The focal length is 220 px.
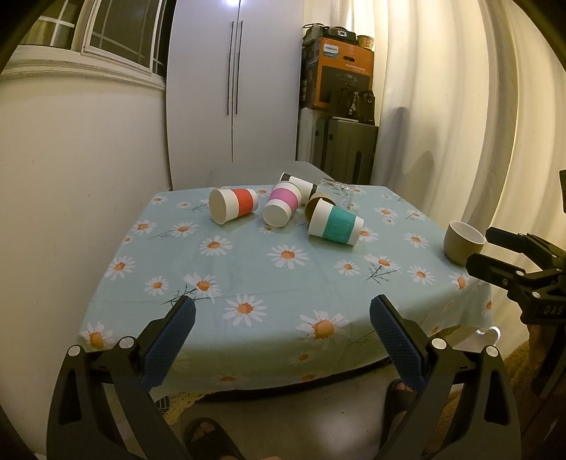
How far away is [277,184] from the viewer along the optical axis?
1.570ft

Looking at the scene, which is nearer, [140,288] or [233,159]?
[140,288]

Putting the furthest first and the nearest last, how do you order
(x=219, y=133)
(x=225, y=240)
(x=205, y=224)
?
(x=219, y=133), (x=205, y=224), (x=225, y=240)

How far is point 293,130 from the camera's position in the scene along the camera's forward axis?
1554 millimetres

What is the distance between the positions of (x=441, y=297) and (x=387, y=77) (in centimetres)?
129.6

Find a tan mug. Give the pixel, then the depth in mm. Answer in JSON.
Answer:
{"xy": [462, 242], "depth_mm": 331}

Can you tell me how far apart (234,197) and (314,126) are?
120.2 centimetres

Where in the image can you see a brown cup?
(316,205)

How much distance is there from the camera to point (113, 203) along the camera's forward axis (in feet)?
2.377

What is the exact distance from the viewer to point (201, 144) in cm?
145.2

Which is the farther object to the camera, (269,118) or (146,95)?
(269,118)

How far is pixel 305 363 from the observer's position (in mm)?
266

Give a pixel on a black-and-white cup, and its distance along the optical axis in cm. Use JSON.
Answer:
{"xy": [301, 184], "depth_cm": 51.6}

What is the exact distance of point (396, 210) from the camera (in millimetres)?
571

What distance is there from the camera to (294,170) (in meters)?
0.983

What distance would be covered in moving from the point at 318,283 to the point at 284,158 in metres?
1.520

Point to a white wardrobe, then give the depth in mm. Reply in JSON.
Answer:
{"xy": [233, 88], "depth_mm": 1277}

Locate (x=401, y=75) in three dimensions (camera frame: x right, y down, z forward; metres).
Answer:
(0.671, -0.930, 0.864)

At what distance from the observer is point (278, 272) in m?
0.332

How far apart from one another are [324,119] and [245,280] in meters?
1.260

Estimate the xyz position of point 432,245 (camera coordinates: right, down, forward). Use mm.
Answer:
(340, 18, 420)

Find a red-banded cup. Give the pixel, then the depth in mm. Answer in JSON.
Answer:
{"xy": [233, 205], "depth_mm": 424}

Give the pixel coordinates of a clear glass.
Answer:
(336, 191)
